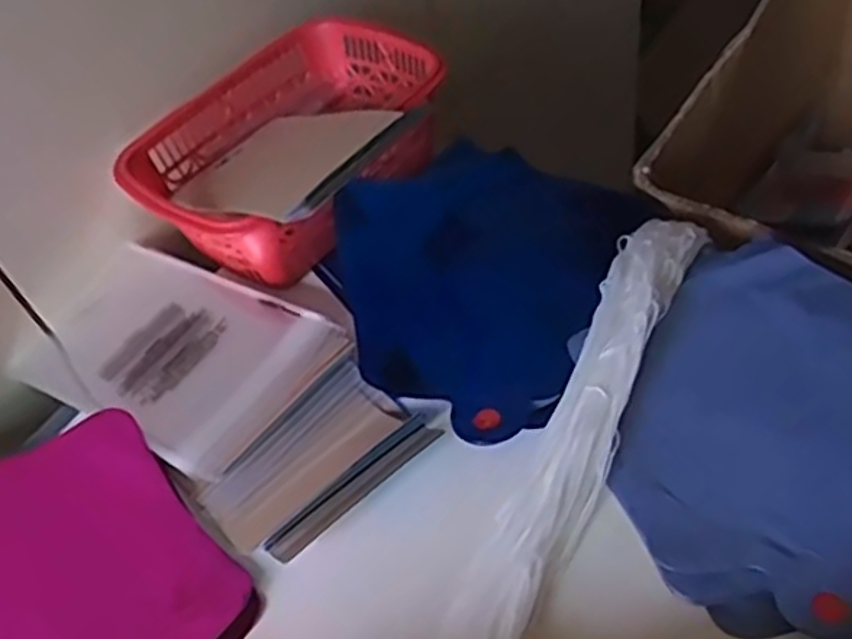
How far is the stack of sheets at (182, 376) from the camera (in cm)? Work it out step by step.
Edge pixels: (14, 374), (350, 346)
Physical span ≈ 21.2 cm
Span in the image = √((350 − 14)² + (374 − 346)²) = 337 px
Focal length ≈ 840 px
Distance = focal length × physical span ÷ span in the image = 840 × 21.2 ÷ 337 = 52.8 cm
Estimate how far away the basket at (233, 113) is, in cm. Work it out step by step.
Edge pixels: (197, 249), (420, 41)
Physical span ≈ 21.0 cm
Span in the image = √((420 − 197)² + (249 − 41)²) = 305 px
Distance = focal length × physical span ÷ span in the image = 840 × 21.0 ÷ 305 = 57.8 cm
